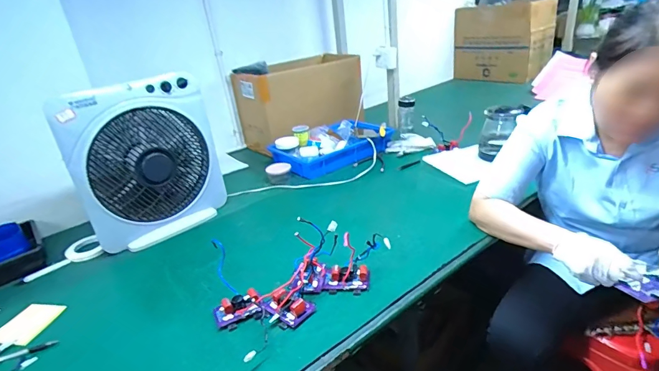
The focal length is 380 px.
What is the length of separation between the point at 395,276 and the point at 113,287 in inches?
27.35

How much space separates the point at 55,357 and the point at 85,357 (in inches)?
2.61

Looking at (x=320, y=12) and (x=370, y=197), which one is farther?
(x=320, y=12)

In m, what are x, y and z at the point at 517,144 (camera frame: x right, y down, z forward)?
(0.442, -0.096, 0.893)

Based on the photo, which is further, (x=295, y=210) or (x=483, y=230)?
(x=295, y=210)

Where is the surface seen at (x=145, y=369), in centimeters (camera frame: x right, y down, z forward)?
(-32.8, 32.8, 67.9)

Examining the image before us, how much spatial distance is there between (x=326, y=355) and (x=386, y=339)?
67.2 cm

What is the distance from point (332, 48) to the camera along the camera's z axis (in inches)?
81.29

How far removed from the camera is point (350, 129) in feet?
5.487

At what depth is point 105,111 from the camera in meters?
0.960

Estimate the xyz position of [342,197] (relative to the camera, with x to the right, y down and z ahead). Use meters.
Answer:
(0.042, 0.040, 1.258)

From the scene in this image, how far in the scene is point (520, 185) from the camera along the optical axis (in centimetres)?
89.8

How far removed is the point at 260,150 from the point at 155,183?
760mm

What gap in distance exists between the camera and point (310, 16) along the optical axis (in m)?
1.956

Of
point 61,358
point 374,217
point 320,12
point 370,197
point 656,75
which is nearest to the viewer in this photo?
point 656,75

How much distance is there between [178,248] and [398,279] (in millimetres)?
627

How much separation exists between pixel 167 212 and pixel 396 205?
2.331 feet

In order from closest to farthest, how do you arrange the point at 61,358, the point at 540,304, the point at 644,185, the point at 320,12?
1. the point at 61,358
2. the point at 644,185
3. the point at 540,304
4. the point at 320,12

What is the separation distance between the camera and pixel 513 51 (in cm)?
237.0

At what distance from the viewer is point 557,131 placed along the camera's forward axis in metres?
0.848

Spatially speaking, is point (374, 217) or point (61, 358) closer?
point (61, 358)

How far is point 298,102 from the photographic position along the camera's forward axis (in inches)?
64.01

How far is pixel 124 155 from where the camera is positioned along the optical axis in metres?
1.105
